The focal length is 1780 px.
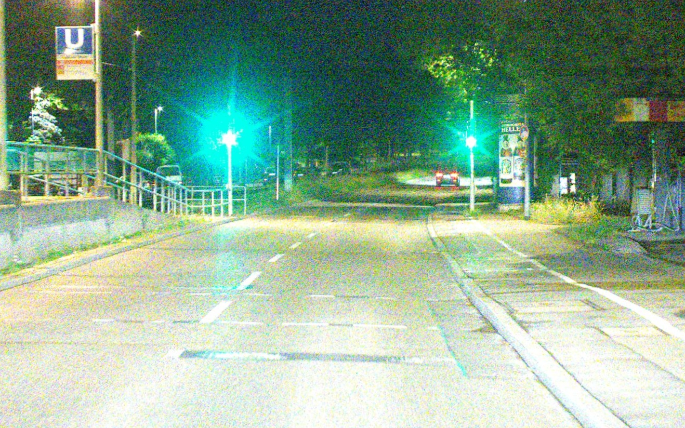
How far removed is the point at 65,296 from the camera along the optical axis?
70.0 feet

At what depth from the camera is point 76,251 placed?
29.1 meters

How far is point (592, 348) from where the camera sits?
1475 centimetres

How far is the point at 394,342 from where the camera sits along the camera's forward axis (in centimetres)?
1632

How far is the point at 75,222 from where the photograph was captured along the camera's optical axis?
28.7 m

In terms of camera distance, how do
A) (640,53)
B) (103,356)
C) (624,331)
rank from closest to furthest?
(103,356) < (624,331) < (640,53)

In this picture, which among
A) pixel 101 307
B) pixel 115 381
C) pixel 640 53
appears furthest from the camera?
pixel 640 53

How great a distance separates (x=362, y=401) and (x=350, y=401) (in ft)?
0.29

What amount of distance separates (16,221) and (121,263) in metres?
4.87

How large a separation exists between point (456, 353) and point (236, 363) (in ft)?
7.07

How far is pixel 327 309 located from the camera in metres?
20.0

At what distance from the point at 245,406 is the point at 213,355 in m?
3.11

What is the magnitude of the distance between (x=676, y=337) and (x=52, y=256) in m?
13.7

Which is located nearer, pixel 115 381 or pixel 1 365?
pixel 115 381

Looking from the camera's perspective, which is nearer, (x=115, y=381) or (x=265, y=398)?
(x=265, y=398)

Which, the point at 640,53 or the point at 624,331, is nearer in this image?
the point at 624,331

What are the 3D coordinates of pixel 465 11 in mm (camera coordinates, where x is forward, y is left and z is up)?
(79673, -5524, 9031)

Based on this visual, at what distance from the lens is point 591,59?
3517 cm

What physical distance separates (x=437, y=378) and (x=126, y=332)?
4346 millimetres

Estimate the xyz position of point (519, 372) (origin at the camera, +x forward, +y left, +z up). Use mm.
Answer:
(14174, -1408, -1254)

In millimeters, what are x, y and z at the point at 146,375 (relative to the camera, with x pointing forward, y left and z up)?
(13370, 1470, -1203)

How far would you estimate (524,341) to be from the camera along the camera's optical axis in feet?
53.1

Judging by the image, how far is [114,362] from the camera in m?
14.2
